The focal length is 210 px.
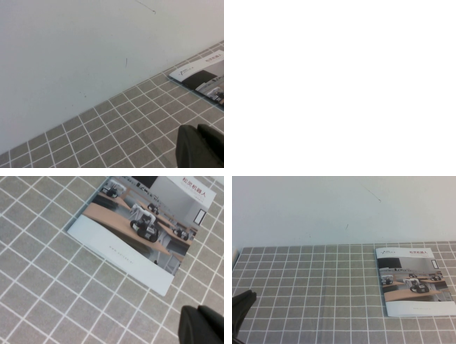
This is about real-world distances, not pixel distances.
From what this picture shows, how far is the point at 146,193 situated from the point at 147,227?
75 mm

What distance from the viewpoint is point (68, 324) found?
13.24 inches

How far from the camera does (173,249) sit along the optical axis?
1.361 ft

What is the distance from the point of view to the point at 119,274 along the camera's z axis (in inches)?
14.91

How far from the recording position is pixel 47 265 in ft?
1.173

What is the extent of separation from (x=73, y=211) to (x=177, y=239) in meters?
0.209

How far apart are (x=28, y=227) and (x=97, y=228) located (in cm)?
11.9

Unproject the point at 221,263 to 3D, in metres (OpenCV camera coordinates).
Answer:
(0.221, -0.002, 0.430)

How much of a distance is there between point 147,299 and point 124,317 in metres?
0.054

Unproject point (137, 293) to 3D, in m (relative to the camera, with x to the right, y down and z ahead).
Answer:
(0.046, 0.051, 0.374)

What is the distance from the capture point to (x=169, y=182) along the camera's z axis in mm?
457

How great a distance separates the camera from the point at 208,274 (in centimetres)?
41.7

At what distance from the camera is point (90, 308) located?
0.351 m

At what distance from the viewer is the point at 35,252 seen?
360 millimetres

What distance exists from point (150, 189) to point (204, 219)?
0.431 feet

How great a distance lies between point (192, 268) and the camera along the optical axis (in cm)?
41.4

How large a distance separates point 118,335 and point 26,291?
0.162 metres

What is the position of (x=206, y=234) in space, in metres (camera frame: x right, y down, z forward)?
(0.198, -0.062, 0.444)
